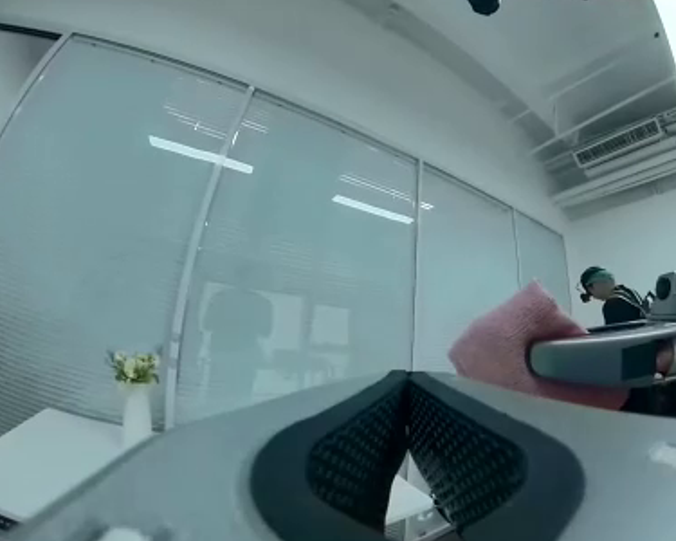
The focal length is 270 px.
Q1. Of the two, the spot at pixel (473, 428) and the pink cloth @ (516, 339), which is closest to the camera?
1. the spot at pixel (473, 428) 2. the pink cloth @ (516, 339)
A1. 1

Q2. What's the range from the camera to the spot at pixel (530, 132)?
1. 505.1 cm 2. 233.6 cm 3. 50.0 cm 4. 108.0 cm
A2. 2

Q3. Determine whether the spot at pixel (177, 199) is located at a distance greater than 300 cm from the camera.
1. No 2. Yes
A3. 1

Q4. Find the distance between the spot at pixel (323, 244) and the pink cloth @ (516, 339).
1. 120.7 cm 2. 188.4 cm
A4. 1

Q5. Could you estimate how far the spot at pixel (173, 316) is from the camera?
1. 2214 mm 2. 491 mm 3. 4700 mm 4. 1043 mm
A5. 4

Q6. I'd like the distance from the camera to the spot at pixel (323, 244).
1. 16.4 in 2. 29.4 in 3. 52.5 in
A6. 3

